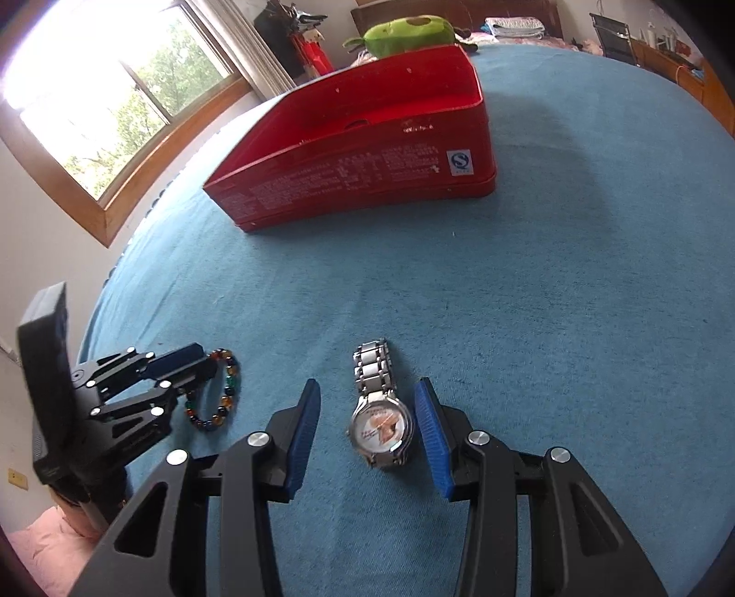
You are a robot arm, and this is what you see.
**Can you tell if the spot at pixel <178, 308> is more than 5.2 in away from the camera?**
yes

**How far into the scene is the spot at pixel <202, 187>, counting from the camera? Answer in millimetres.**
212 mm

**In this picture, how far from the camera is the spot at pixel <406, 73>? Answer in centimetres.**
25.5 cm

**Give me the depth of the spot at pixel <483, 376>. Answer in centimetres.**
12.5 cm

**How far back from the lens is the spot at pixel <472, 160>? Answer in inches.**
5.8 in

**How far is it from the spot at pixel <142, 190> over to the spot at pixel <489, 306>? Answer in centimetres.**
165.8 cm

